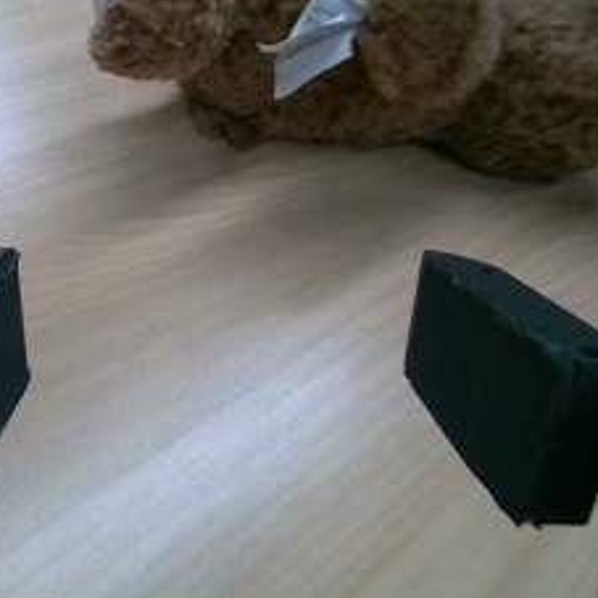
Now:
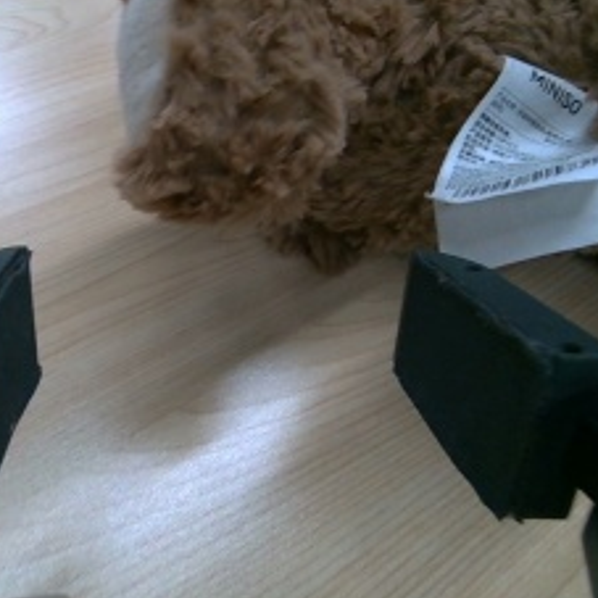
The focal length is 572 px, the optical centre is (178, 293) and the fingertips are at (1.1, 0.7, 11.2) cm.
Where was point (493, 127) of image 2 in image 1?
[313, 23]
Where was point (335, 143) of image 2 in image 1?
[210, 21]
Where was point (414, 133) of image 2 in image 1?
[276, 34]
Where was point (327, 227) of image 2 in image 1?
[235, 113]
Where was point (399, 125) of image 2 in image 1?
[267, 31]
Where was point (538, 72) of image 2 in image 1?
out of view
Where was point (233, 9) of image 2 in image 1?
out of view
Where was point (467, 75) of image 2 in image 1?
out of view
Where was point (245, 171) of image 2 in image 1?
[158, 31]
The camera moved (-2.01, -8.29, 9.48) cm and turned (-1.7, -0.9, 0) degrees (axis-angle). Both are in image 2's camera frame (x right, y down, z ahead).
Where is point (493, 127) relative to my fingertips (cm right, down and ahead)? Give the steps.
In image 1: (313, 23)
Lens distortion: small
With the camera's turn undone = (313, 23) rotated by (1.7, 0.9, 0) degrees = (325, 1)
Parallax in x = 325 - 493 = -168 px
Pixels from centre = 325 - 178 = 147 px
Depth = (focal length * move right - pixels from centre * move ahead) / parallax = (572 * (-2.01) - 147 * 9.48) / (-168) = (-1149.72 - 1393.56) / (-168) = -2543.28 / (-168) = 15.1 cm
Right of the camera = (x - centre x) * depth / focal length = (493 - 178) * 15.1 / 572 = 8.3 cm
Down from the camera = (y - centre y) * depth / focal length = (127 - 293) * 15.1 / 572 = -4.4 cm
From the fingertips = (right, down, depth) - fingertips = (8.3, -4.4, 15.1) - (1.1, 0.7, 11.2) = (7.2, -5.1, 3.9) cm
Would closing now pinch that exact spot? no
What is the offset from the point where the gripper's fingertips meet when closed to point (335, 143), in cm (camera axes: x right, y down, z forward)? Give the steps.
In image 1: (210, 21)
Lens distortion: small
With the camera's turn undone = (210, 21) rotated by (1.7, 0.9, 0) degrees = (220, 0)
Parallax in y = 0 - 143 = -143 px
Pixels from centre = 0 - 293 = -293 px
Depth = (focal length * move down - pixels from centre * move ahead) / parallax = (572 * (-8.29) - (-293) * 9.48) / (-143) = (-4741.88 - (-2777.64)) / (-143) = -1964.24 / (-143) = 13.7 cm
Right of the camera = (x - centre x) * depth / focal length = (335 - 178) * 13.7 / 572 = 3.8 cm
Down from the camera = (y - centre y) * depth / focal length = (143 - 293) * 13.7 / 572 = -3.6 cm
From the fingertips = (right, down, depth) - fingertips = (3.8, -3.6, 13.7) - (1.1, 0.7, 11.2) = (2.7, -4.3, 2.5) cm
Would closing now pinch that exact spot? no
